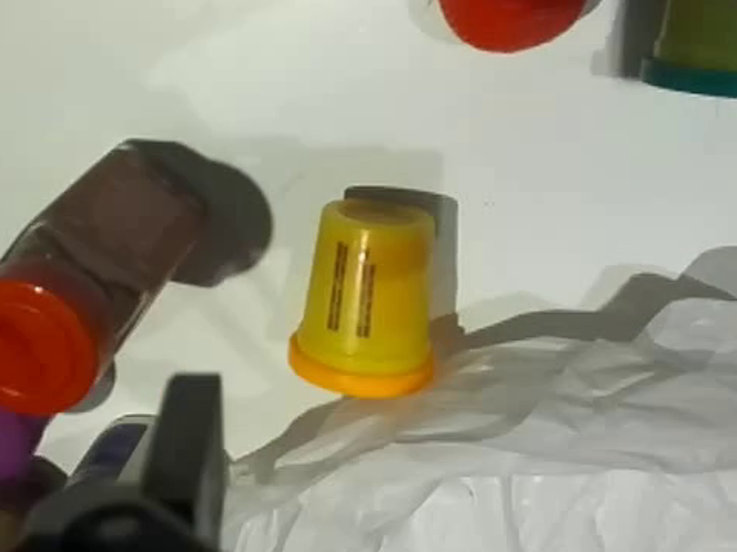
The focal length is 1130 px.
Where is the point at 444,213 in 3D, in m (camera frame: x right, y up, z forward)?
(0.026, 0.021, 0.389)

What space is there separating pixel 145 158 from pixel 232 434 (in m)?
0.119

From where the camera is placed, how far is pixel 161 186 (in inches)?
14.88

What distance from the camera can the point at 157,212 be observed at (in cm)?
36.2

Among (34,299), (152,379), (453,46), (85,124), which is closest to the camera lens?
(34,299)

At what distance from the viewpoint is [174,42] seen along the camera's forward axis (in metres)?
0.376

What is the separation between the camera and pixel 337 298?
363mm

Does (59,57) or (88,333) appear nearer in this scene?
(88,333)

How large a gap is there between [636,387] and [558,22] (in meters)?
0.119

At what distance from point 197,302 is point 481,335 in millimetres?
106

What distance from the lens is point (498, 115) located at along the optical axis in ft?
1.216

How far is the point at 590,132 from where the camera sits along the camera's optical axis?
14.50 inches

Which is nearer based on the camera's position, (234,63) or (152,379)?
(234,63)

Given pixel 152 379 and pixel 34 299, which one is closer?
pixel 34 299

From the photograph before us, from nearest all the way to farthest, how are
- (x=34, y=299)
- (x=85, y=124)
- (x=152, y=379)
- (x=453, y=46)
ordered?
(x=34, y=299) → (x=453, y=46) → (x=85, y=124) → (x=152, y=379)

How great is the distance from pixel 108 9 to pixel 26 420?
0.144 meters

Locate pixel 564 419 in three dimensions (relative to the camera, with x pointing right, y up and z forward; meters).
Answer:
(0.061, -0.045, 0.358)

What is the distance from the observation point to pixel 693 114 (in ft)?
1.184

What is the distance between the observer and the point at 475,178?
1.251ft

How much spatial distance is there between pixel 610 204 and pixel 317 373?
11.2 centimetres

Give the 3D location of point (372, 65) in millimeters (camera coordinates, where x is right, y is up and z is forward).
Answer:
(1, 70, 370)

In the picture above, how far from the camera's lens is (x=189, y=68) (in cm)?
38.0

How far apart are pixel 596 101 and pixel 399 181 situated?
7.0 cm
